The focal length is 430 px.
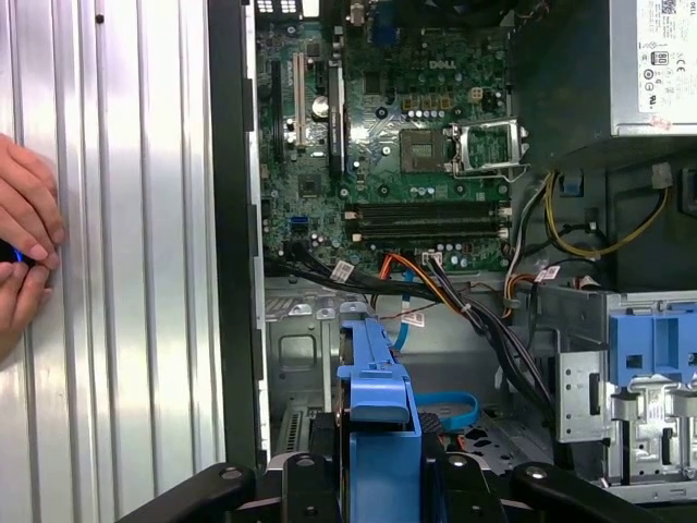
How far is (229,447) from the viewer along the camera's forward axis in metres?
0.27

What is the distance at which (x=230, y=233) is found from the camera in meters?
0.26

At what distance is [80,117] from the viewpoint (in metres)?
0.42

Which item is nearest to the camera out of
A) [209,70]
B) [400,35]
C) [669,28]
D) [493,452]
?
[209,70]

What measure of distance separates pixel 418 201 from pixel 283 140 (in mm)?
143

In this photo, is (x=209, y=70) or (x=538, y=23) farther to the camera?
(x=538, y=23)

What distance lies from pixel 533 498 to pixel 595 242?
411 millimetres

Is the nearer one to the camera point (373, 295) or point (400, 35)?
point (373, 295)

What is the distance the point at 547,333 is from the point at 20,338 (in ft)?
1.62

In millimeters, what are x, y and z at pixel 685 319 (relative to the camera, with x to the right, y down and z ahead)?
(222, 34, 279)

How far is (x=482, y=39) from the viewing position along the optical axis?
423 millimetres

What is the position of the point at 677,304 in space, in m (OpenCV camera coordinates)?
(0.222, 0.025, 0.286)

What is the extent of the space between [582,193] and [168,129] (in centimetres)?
42.7

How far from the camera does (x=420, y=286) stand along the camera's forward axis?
385 millimetres

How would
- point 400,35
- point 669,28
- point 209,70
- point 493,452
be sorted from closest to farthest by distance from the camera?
point 209,70
point 669,28
point 493,452
point 400,35

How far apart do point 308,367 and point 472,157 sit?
268mm

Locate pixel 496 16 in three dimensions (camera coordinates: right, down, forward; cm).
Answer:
(12.5, -21.0, 35.7)

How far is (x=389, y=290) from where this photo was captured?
0.37 meters

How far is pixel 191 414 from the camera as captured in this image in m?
0.44

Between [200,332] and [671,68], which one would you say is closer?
[671,68]

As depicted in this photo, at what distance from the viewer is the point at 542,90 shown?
0.37 metres

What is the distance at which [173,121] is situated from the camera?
1.409 ft

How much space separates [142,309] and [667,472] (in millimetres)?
459
